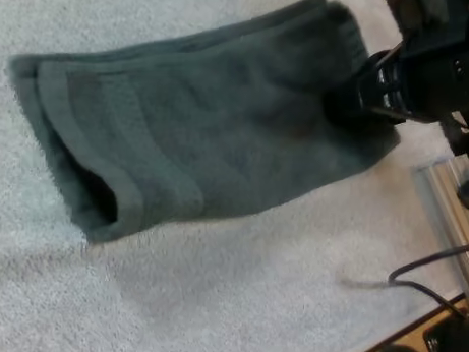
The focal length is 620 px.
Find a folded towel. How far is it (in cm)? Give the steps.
Location: (215, 150)
Endpoints: (190, 35), (228, 218)
Size in pixels = √((228 - 190)² + (218 - 35)²) = 187 px
True size ≈ 15.0 cm
Distance = focal length × true size / size in pixels = 620 × 15.0 / 187 = 49.7 cm
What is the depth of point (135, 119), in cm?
43.7
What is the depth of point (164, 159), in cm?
44.1
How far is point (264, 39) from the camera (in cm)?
52.2
